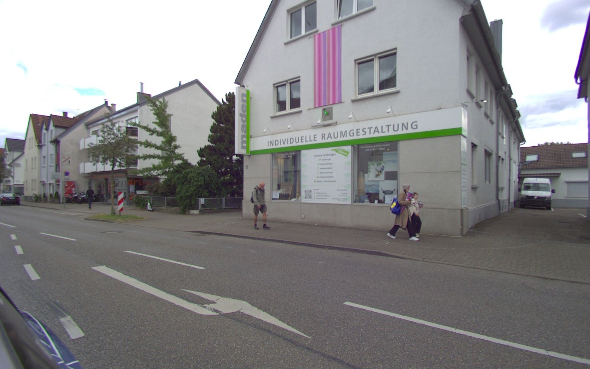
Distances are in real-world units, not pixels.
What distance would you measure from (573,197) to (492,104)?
21.6 m

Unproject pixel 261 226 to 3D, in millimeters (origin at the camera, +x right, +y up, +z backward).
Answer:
(-1117, -1596, -11678)

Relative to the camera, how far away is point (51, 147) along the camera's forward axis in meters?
38.8

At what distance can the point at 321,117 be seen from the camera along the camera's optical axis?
12.2 m

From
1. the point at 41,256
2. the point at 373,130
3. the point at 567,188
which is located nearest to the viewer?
the point at 41,256

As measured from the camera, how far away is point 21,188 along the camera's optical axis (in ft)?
180

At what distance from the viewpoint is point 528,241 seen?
8.01 meters

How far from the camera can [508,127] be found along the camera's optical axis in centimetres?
2071

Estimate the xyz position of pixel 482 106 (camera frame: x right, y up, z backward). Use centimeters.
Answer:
(764, 296, -1221)

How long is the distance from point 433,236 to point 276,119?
8.12 m

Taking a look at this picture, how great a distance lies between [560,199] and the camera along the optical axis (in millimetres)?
29098

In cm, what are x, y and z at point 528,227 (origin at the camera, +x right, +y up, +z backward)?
(800, -145, -1031)

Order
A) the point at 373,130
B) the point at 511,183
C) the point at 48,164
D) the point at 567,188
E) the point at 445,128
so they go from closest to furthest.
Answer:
1. the point at 445,128
2. the point at 373,130
3. the point at 511,183
4. the point at 567,188
5. the point at 48,164

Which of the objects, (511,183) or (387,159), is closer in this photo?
(387,159)

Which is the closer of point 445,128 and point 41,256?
point 41,256

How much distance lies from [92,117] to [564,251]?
44.9 m

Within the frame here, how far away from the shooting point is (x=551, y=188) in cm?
2421

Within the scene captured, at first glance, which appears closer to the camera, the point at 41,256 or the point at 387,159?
the point at 41,256

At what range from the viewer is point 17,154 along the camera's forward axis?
55.6m

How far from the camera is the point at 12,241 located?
9.25 m

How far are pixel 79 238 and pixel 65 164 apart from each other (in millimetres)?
32593

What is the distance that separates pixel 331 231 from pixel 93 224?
1205 centimetres

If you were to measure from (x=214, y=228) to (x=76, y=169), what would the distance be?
33.5m
